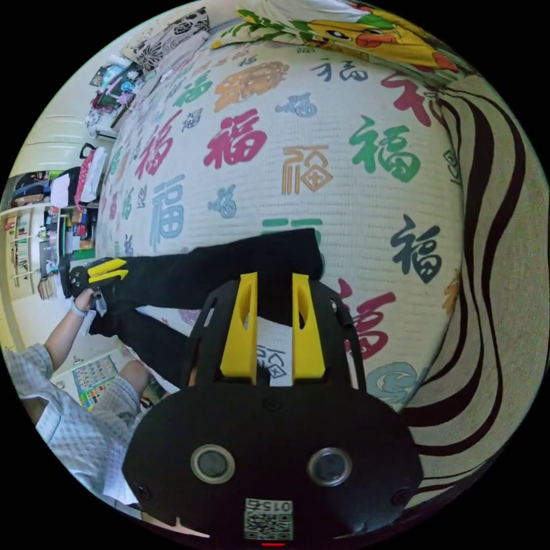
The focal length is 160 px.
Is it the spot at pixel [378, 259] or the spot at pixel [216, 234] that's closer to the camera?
The spot at pixel [378, 259]
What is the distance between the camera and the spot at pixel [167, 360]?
45.0 cm
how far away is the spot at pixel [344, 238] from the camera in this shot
23.5 cm
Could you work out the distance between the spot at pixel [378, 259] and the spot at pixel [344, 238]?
6.5 cm
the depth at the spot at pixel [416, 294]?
20.3 cm
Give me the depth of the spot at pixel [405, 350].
22.0 cm
